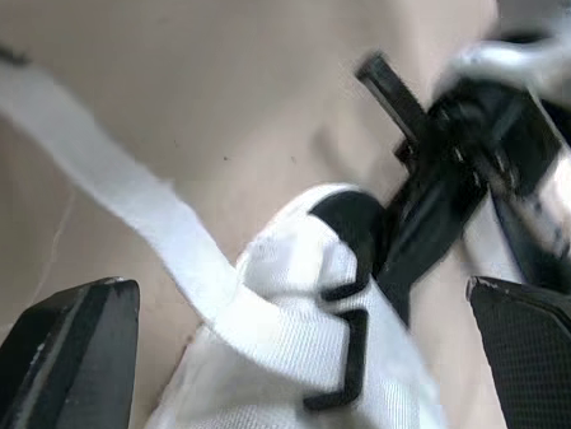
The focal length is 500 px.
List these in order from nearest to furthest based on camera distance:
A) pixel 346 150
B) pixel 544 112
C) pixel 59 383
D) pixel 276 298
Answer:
pixel 59 383 < pixel 276 298 < pixel 544 112 < pixel 346 150

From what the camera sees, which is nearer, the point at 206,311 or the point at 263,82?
the point at 206,311

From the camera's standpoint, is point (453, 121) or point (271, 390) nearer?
point (271, 390)

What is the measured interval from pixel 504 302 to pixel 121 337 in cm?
6.9

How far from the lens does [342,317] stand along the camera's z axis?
0.132 m

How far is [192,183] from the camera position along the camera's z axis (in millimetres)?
175

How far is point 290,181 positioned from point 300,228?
44 mm

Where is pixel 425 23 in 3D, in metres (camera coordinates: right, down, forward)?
(0.094, -0.128, 0.344)

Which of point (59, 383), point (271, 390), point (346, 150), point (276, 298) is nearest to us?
point (59, 383)

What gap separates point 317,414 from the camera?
108 millimetres

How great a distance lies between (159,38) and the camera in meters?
0.172

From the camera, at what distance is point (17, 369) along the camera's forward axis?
60 mm

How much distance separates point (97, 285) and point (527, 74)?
0.582 feet

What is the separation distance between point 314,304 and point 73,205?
0.242 ft

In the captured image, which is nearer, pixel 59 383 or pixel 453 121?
pixel 59 383

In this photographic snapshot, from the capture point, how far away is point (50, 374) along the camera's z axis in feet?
0.197

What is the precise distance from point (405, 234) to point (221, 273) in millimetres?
90

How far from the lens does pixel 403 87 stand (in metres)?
0.216

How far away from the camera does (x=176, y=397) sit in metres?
0.134

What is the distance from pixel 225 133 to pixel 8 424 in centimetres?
14.9

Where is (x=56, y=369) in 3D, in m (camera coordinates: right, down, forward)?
(-0.030, 0.020, 0.061)

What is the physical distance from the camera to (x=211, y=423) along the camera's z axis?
11.7cm

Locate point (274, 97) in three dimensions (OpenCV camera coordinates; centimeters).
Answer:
(-0.5, -5.0, 21.7)
